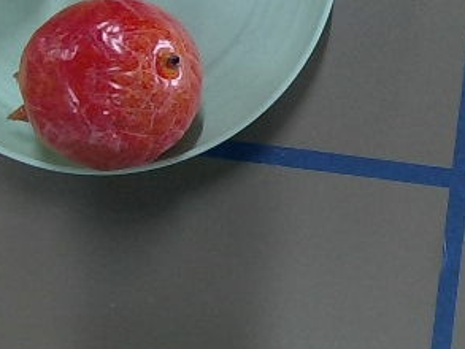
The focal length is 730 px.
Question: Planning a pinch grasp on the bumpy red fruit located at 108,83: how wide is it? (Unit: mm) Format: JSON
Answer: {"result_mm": 78}

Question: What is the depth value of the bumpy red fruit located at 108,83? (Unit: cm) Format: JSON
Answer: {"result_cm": 30.7}

